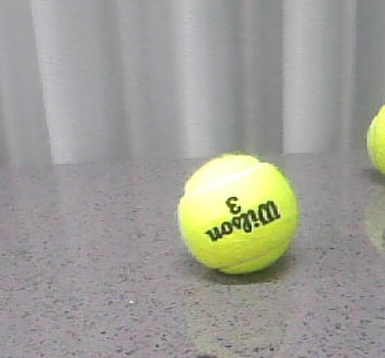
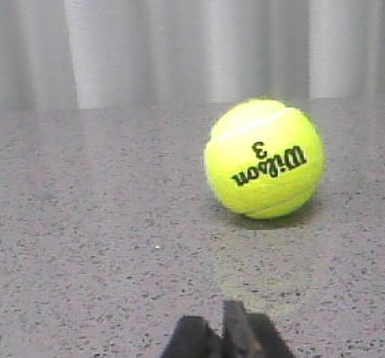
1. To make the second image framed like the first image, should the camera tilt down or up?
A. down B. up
B
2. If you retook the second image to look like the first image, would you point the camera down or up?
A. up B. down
A
